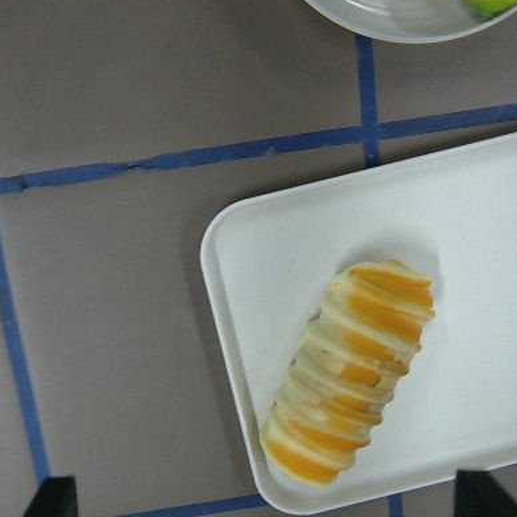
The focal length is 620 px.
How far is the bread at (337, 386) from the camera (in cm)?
37.5
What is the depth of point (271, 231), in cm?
38.1
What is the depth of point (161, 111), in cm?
36.3
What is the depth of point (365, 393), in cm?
36.3
